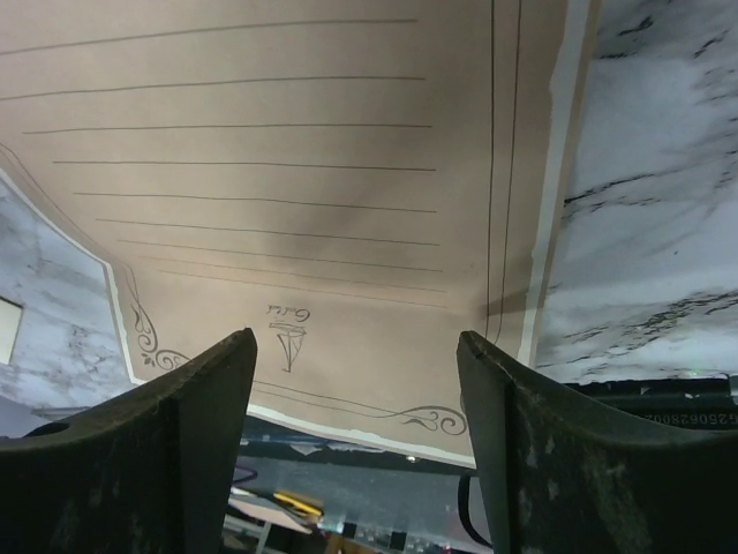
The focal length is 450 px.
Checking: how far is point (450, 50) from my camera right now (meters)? Approximately 0.087 meters
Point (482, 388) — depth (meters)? Approximately 0.111 meters
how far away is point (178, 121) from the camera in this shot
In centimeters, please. Approximately 12.0 centimeters
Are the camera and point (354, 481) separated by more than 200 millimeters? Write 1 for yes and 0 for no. 1
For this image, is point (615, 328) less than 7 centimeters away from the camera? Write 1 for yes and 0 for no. 0
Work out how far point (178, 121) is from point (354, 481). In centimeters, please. Approximately 45.8 centimeters
